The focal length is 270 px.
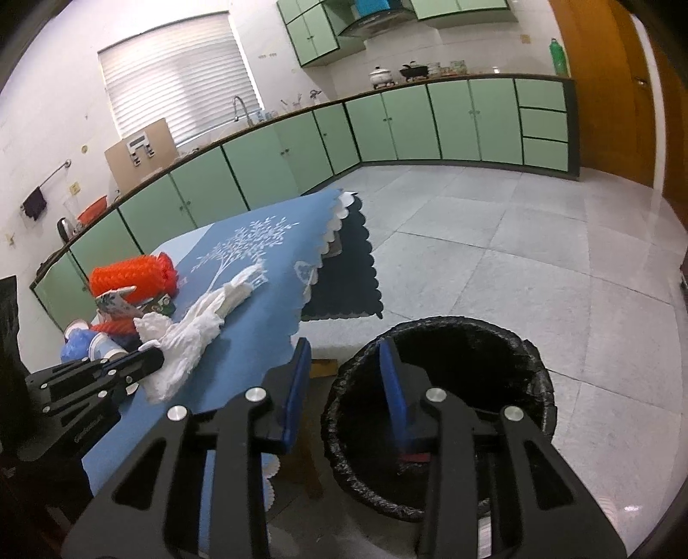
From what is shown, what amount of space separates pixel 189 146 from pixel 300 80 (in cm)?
150.0

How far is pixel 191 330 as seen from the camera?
0.202 m

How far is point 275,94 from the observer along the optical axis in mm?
2173

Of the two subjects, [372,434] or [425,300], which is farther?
[425,300]

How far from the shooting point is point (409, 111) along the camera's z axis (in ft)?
6.067

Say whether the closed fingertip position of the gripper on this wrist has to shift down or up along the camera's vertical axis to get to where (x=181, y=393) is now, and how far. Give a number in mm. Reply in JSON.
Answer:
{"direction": "down", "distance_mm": 65}

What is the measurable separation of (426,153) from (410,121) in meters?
0.318

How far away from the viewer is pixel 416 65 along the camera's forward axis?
1669 mm

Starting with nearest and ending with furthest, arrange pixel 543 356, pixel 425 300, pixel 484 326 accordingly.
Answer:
1. pixel 484 326
2. pixel 543 356
3. pixel 425 300

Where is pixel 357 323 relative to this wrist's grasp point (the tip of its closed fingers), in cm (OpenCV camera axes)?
(4.1, 10.9, 78.6)

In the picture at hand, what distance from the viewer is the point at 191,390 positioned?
191 mm

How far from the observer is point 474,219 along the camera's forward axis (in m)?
1.207

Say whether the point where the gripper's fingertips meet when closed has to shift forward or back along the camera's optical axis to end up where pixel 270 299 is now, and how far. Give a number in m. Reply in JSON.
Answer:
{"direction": "forward", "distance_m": 0.139}

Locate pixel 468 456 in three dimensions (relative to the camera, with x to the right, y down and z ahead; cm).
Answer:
(3.2, 4.5, 5.1)

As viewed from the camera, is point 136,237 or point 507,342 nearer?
point 507,342

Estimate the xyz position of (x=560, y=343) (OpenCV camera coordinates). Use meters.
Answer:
(0.637, 0.182, 0.569)

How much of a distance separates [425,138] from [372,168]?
25.74 inches

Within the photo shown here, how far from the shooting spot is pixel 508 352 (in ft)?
1.141

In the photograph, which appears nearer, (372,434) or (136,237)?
(372,434)

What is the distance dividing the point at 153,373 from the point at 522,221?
4.689 ft

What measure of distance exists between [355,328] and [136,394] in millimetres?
751

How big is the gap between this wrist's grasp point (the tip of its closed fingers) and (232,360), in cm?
13.3

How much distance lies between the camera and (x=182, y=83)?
1.508m

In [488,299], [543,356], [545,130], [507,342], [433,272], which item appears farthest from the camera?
[545,130]

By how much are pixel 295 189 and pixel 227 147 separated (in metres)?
0.701

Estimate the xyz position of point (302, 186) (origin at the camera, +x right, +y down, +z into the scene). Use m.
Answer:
(-0.375, -0.821, 2.166)

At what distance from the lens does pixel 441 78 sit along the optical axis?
1.475 meters
